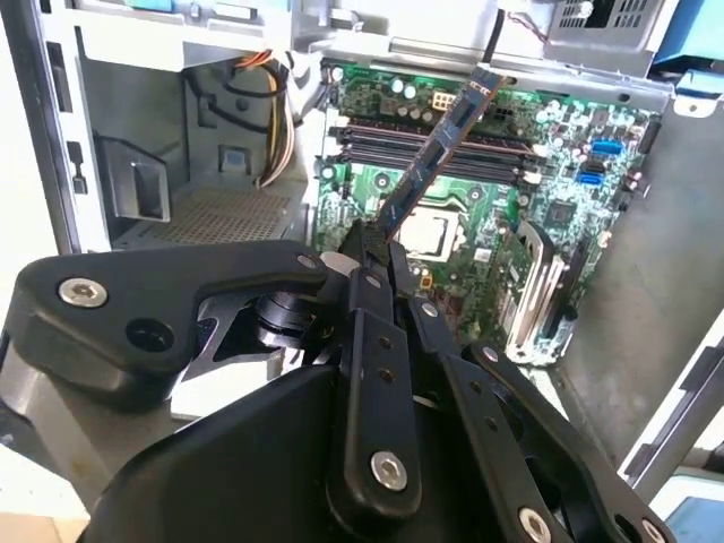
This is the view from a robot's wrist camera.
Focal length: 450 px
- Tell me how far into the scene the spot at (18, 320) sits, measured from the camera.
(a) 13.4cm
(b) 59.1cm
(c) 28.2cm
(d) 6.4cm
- (d) 6.4cm
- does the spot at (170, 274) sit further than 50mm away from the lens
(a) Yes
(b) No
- (a) Yes
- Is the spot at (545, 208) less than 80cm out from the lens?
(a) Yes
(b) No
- (a) Yes
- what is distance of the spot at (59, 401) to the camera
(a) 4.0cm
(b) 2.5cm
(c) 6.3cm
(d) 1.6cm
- (c) 6.3cm
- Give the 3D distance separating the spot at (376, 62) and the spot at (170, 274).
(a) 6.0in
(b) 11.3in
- (b) 11.3in
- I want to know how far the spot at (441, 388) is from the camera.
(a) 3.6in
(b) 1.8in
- (a) 3.6in
